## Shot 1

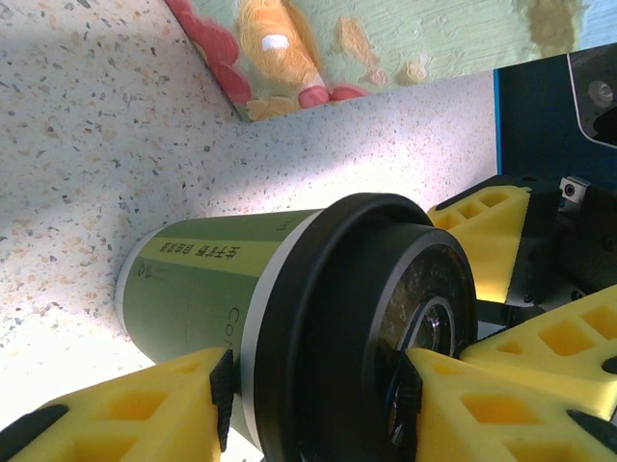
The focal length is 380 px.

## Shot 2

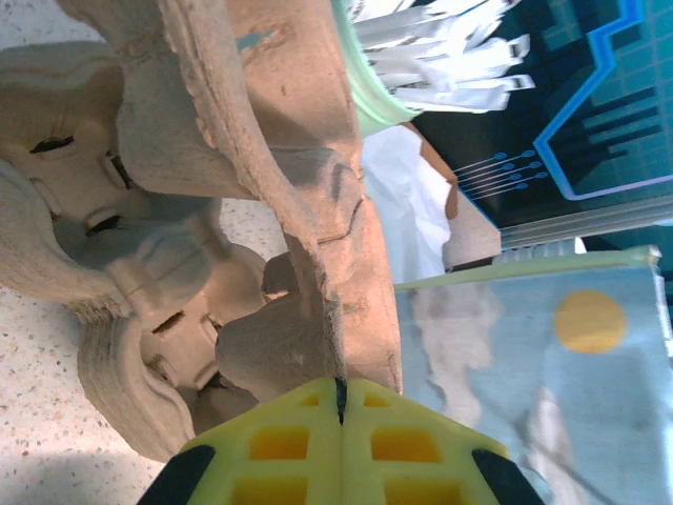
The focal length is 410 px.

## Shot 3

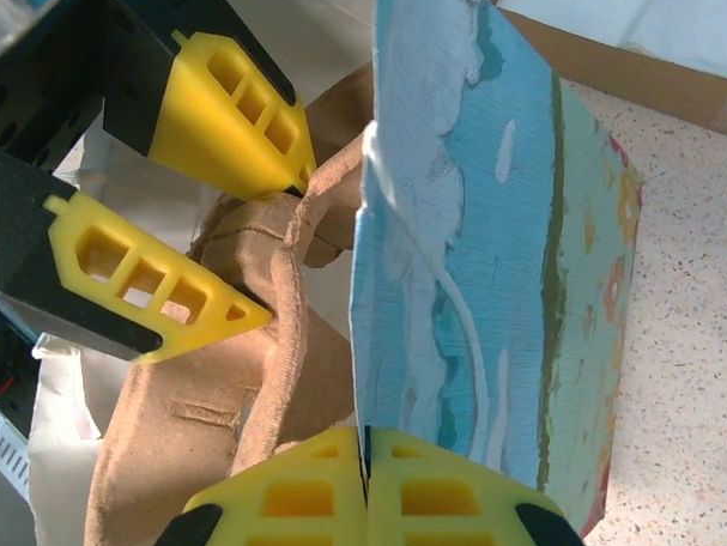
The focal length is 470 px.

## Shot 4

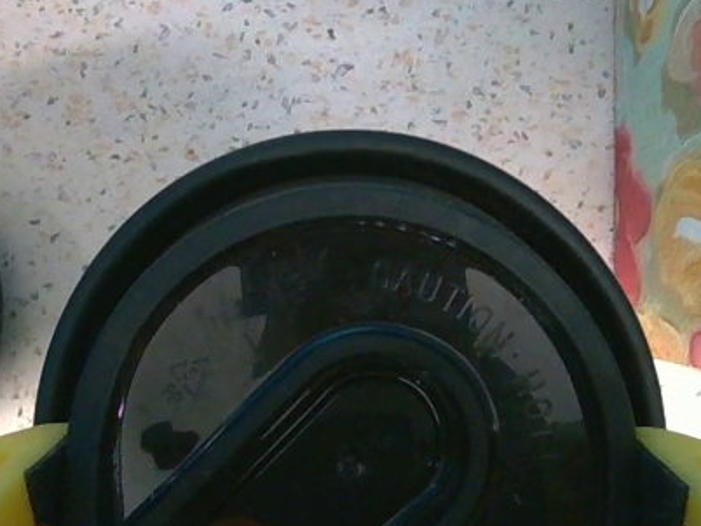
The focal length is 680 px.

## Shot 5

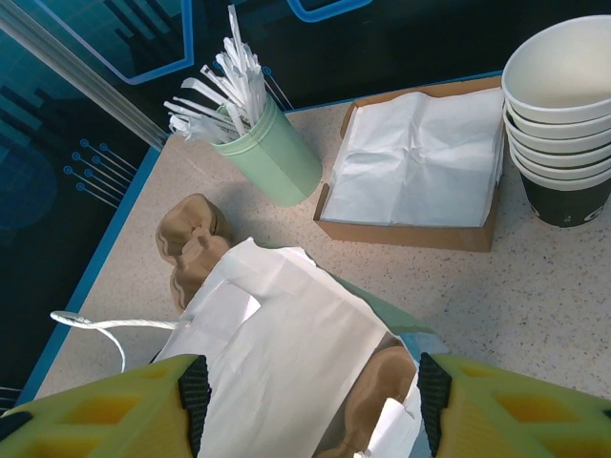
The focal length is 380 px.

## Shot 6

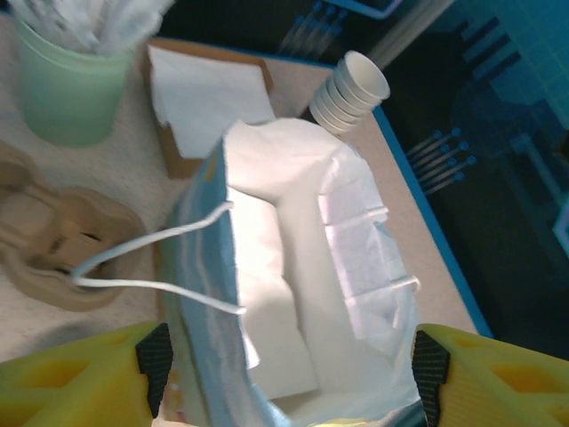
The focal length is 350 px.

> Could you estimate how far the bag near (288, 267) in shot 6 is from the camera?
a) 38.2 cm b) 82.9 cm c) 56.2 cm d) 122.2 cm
a
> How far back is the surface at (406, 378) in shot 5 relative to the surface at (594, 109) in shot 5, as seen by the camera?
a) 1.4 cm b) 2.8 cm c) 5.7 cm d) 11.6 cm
d
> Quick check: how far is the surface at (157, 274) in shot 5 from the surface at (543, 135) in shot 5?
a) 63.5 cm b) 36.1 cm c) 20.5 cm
a
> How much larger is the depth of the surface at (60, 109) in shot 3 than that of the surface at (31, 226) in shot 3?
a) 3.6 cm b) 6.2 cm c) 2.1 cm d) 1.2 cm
a
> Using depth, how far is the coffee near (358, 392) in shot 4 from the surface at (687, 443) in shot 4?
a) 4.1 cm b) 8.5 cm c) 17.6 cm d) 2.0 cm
a
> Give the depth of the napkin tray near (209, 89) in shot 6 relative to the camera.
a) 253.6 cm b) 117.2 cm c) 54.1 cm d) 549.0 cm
c
